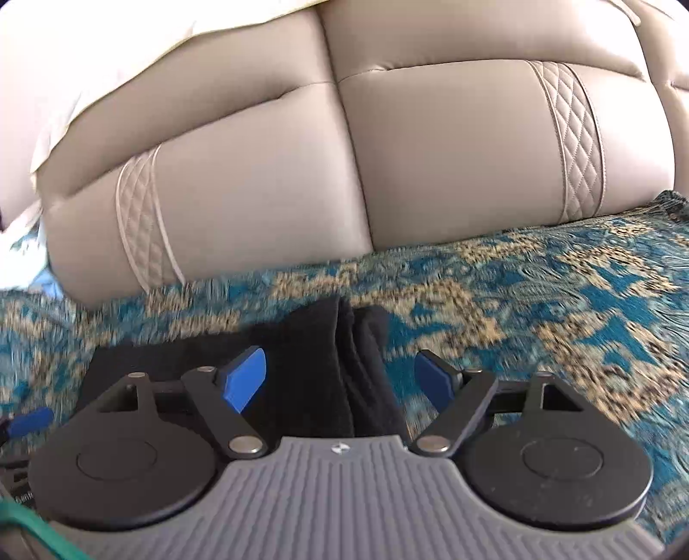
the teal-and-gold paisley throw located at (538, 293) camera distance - 0.25 m
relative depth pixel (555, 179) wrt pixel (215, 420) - 0.30 m
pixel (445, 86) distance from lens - 0.36 m
